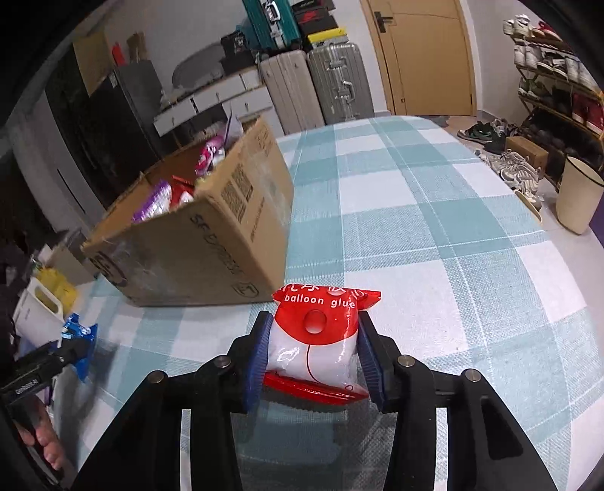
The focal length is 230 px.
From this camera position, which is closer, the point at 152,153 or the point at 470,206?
the point at 470,206

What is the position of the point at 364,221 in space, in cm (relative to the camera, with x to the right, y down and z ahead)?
(4.8, -3.7, 21.1)

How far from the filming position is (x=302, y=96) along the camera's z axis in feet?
4.14

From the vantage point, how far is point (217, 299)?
0.18 m

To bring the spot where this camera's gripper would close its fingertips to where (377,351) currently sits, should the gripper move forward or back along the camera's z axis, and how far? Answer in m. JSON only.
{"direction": "back", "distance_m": 0.048}

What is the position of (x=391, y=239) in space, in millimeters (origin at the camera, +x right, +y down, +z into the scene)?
(66, -18, 187)

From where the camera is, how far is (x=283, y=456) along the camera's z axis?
98mm

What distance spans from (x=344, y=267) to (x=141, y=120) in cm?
212.7

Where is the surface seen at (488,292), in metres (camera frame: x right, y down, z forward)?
(0.124, 0.022, 0.129)

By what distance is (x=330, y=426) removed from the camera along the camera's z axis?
0.346 feet

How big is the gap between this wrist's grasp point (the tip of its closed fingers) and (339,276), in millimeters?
57

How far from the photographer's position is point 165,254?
0.14m

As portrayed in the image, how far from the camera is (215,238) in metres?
0.12

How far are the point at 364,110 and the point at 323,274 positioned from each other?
5.096 ft

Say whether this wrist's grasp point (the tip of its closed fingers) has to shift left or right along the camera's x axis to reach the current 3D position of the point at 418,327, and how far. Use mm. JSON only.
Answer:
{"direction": "right", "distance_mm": 66}

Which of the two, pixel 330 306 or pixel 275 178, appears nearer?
pixel 330 306

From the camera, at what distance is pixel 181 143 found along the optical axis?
63.14 inches

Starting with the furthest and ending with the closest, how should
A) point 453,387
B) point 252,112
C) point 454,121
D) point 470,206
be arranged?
point 454,121 > point 252,112 > point 470,206 > point 453,387

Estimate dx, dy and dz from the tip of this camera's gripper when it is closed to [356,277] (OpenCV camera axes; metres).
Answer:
(0.032, -0.025, 0.042)

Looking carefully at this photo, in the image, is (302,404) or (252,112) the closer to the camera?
(302,404)

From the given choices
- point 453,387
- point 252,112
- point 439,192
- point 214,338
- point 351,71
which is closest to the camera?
point 453,387

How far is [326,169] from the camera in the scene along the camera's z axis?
0.996 ft

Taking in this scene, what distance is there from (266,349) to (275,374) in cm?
1.4

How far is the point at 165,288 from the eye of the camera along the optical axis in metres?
0.17

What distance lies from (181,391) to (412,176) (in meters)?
0.28

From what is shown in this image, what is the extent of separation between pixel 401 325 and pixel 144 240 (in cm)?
18.2

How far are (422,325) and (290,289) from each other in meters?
0.09
